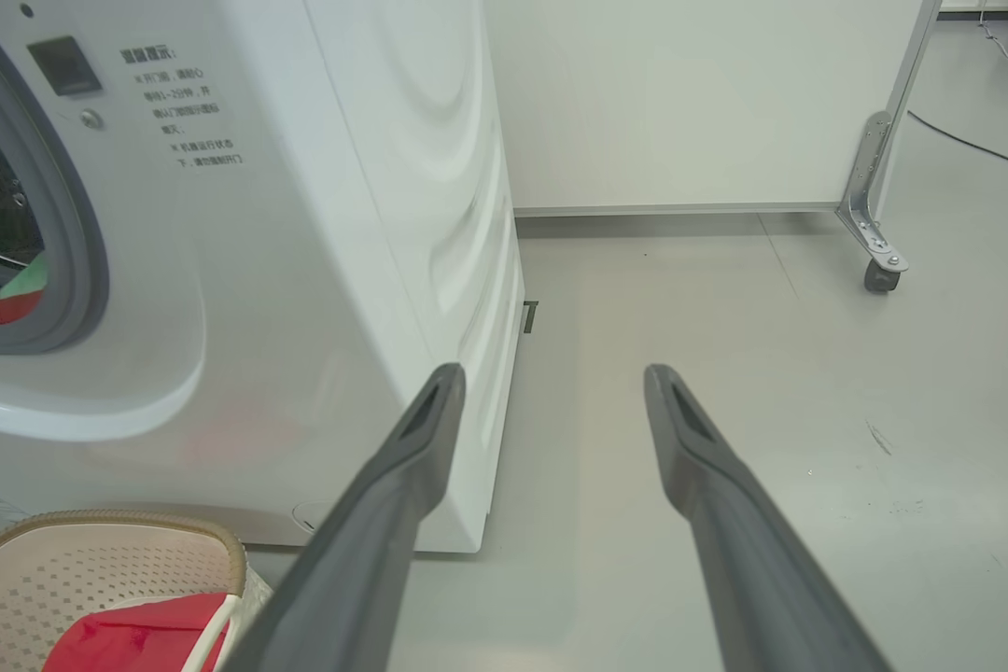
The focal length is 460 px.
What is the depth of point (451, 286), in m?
0.40
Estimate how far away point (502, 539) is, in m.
0.52
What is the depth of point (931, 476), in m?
0.52
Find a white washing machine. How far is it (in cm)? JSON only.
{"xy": [247, 143], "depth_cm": 18.4}
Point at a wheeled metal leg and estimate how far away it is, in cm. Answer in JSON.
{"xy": [886, 267], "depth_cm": 69.8}
